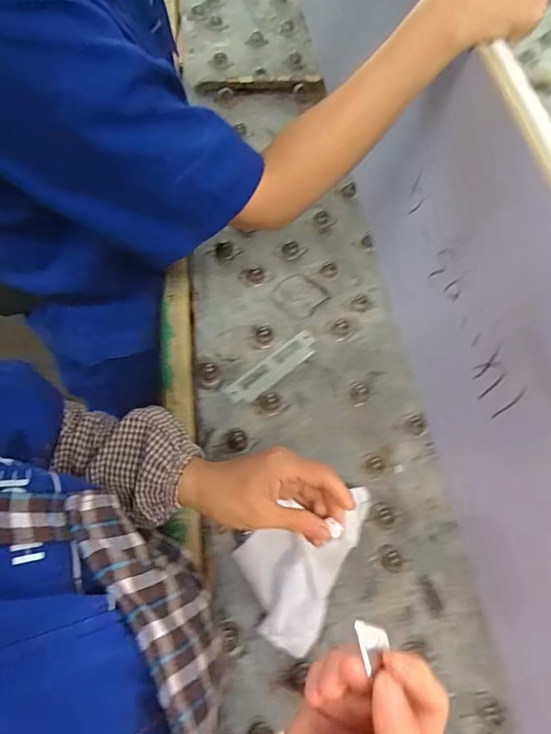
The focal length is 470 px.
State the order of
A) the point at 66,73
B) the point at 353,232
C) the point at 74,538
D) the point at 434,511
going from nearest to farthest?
the point at 74,538, the point at 66,73, the point at 434,511, the point at 353,232

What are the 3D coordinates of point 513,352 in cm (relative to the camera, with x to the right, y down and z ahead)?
(24.8, -1.5, 49.6)

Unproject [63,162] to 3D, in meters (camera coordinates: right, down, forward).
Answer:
(-0.167, -0.162, 0.375)

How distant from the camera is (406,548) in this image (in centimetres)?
54.1

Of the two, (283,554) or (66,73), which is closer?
(66,73)

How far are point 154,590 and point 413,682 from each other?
162 millimetres

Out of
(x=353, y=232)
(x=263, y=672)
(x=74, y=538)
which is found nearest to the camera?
(x=74, y=538)

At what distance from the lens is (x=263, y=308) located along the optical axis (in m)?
0.683

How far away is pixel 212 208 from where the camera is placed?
0.426 m

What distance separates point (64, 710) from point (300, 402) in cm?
43.1

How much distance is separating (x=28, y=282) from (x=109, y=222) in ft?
0.667

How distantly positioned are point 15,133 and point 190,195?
135 millimetres

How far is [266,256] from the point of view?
724mm

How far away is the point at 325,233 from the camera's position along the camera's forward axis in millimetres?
745

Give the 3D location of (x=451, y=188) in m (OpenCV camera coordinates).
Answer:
(0.196, -0.200, 0.531)

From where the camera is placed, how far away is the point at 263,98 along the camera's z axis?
0.913 meters

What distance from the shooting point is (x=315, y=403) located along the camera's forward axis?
0.618 m

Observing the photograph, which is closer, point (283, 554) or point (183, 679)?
point (183, 679)

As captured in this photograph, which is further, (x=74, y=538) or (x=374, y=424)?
(x=374, y=424)

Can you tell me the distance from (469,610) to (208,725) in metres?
0.347

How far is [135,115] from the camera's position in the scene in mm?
354

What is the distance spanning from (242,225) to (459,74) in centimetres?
24.8

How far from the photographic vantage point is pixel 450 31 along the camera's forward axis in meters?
0.400
